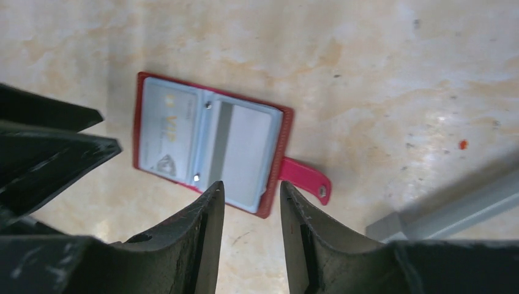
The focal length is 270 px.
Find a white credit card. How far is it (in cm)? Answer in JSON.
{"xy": [170, 98], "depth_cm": 24.6}
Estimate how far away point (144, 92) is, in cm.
25.5
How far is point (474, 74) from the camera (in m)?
0.170
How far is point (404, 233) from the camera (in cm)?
18.2
